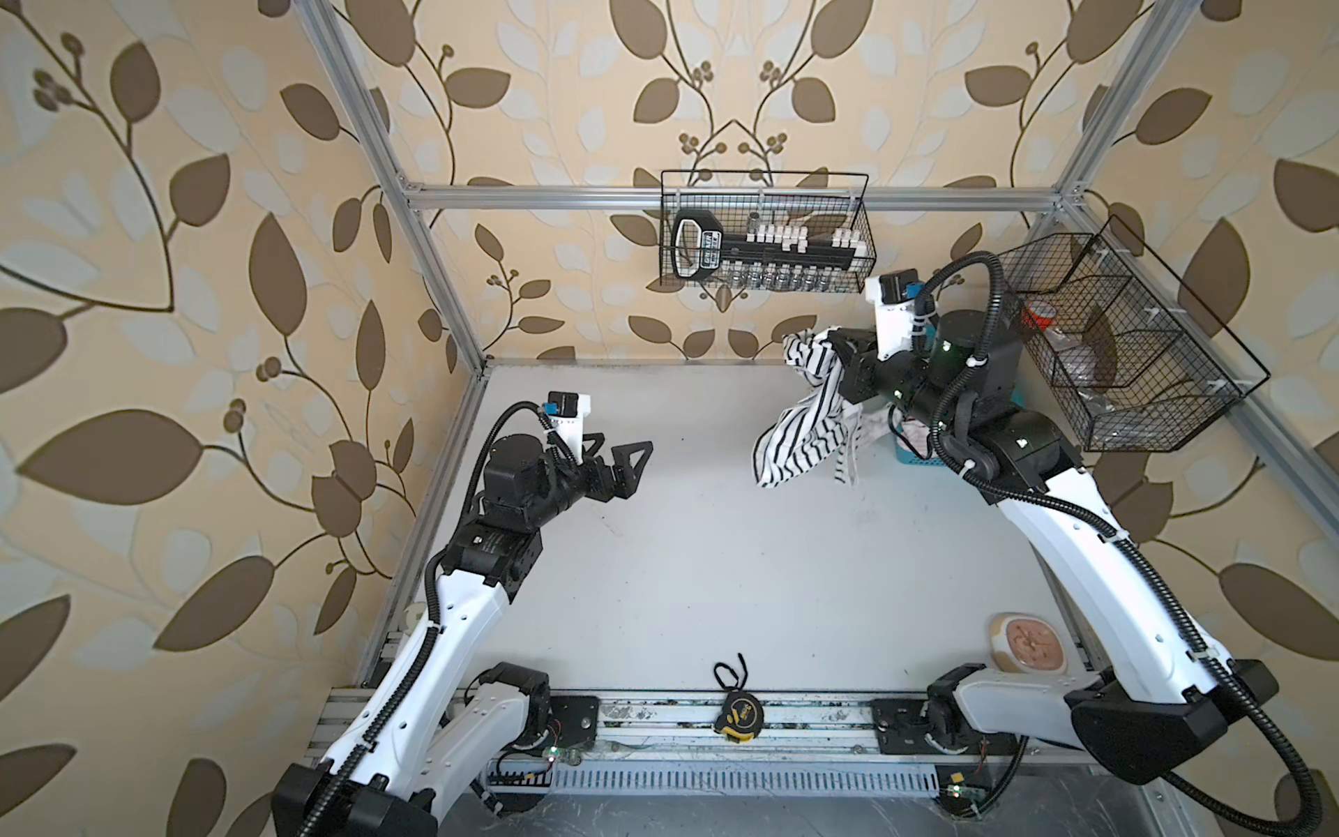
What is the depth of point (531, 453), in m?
0.553
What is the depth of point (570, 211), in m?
0.973
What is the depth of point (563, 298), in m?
1.128
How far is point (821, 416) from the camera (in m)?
0.684
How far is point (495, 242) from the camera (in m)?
1.021
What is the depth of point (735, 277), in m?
0.890
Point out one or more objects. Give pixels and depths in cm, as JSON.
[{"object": "black white tool set", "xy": [765, 255], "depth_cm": 85.0}, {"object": "aluminium frame back bar", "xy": [404, 199], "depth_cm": 92.7}]
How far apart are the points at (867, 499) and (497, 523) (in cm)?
70.8
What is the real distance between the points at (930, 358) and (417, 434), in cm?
93.3
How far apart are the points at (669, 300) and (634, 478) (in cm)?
57.4
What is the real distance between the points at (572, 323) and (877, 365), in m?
0.791
